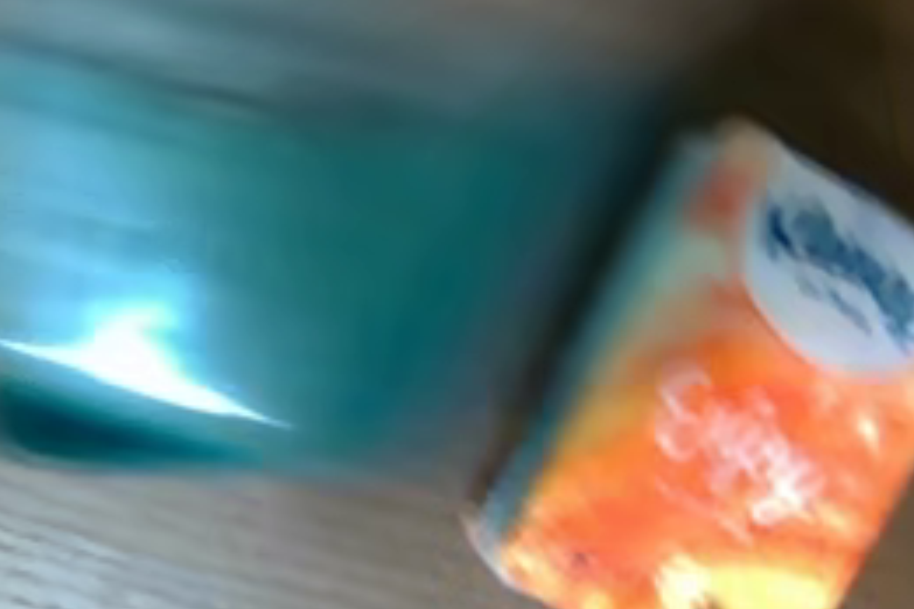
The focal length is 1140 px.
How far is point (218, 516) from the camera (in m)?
0.19
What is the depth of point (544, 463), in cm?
16.8
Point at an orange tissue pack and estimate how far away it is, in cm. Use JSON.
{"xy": [737, 418], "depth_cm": 16.7}
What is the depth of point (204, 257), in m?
0.19
